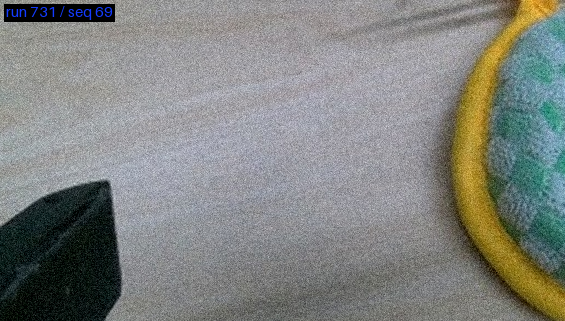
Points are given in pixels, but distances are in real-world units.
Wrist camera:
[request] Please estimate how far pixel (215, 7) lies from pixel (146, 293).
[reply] Approximately 4.6 in.
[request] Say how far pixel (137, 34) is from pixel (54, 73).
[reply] Approximately 1.4 in.
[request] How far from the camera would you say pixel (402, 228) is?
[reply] Approximately 6.4 in.
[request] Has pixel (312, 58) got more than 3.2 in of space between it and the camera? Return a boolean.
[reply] True
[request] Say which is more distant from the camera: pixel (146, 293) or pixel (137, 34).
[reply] Pixel (137, 34).
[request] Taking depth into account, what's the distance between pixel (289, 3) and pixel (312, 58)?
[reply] Approximately 1.1 in.
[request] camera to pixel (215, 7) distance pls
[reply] Approximately 7.9 in.
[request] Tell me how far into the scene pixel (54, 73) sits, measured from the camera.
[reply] Approximately 7.5 in.
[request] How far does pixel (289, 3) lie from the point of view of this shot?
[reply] Approximately 7.9 in.
